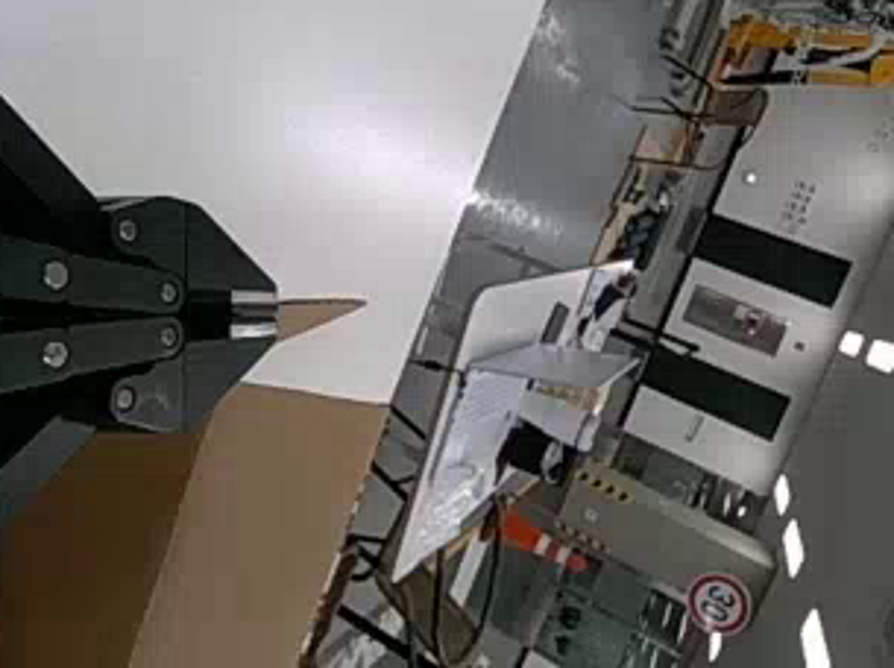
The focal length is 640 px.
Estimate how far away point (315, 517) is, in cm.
28.9
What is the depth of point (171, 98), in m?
0.307
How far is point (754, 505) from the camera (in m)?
9.951
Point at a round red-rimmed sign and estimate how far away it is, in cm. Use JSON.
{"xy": [719, 596], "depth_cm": 456.1}
